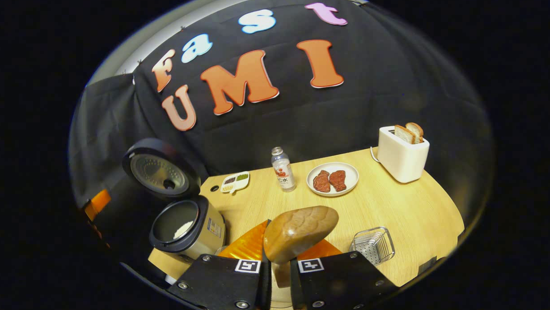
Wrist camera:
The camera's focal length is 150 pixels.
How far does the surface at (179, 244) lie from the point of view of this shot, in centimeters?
21.0
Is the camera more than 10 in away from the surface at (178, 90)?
Yes
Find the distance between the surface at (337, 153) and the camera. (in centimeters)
72.3
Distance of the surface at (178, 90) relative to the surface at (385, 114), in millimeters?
1155
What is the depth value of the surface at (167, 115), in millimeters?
669
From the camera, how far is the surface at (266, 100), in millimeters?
640
